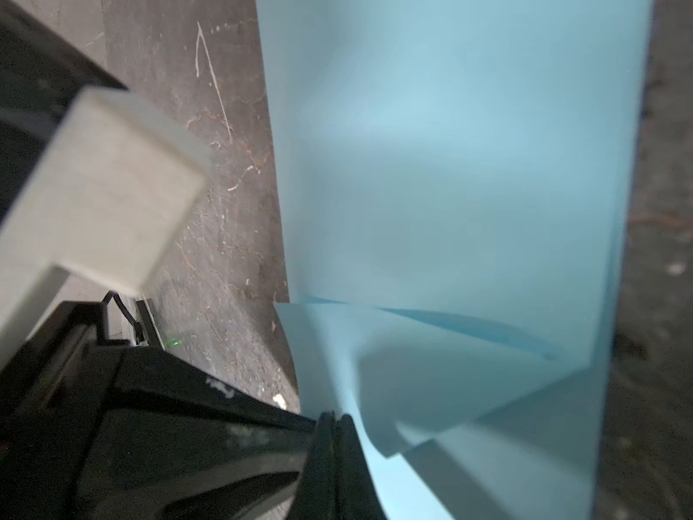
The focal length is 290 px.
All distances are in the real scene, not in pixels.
- Between the spot at column 140, row 462 and the spot at column 242, row 502, what's the distance?
- about 49 millimeters
- camera to the spot at column 250, row 151 distance pls
- about 135 millimeters
- Can you tell me whether the spot at column 56, row 382 or the spot at column 254, row 298 is closer to the camera?
- the spot at column 56, row 382
- Give me the depth of the spot at column 140, row 462.
- about 72 millimeters
- is the spot at column 238, row 105 more distant from the lens than the spot at column 497, row 453
- yes
- Depth estimate for the spot at column 242, row 502, please.
- about 104 millimeters
- Compute the norm of the vector from the spot at column 497, row 453 to the spot at column 250, row 151.
- about 138 millimeters
